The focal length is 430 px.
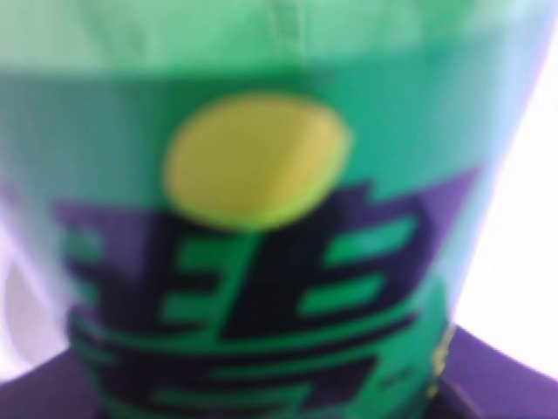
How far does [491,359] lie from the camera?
0.07 m

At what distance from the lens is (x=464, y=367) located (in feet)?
0.22

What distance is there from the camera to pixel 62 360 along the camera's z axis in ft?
0.23

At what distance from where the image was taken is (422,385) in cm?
6.3

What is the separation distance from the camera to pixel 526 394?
5.8 cm

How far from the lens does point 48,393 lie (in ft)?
0.20

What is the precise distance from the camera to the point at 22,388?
6.1cm

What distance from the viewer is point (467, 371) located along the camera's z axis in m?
0.07

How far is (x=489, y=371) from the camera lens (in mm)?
66
